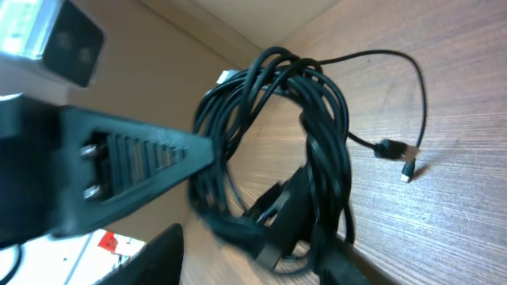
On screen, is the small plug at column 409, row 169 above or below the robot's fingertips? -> Above.
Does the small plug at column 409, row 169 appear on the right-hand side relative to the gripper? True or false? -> True.
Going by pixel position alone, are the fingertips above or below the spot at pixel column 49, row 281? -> Above.
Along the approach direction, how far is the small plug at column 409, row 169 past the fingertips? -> 17.7 cm.
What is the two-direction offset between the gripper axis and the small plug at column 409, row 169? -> Right by 17.6 cm, down by 7.5 cm.
